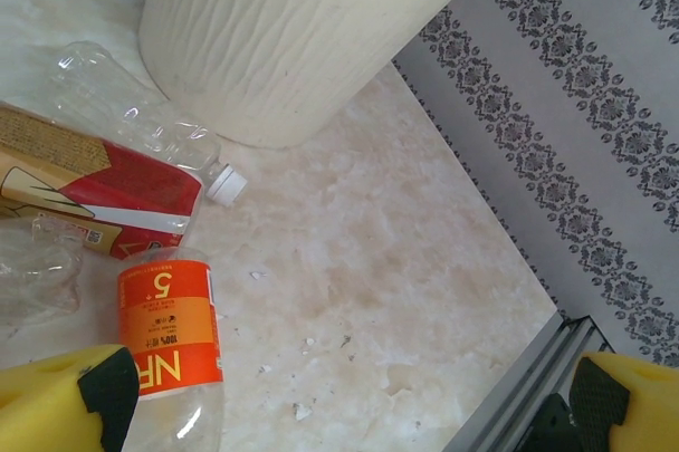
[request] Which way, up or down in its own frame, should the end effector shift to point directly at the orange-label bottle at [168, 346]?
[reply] down
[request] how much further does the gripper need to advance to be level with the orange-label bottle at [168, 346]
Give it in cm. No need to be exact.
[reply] 12
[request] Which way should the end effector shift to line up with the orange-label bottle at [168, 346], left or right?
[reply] left
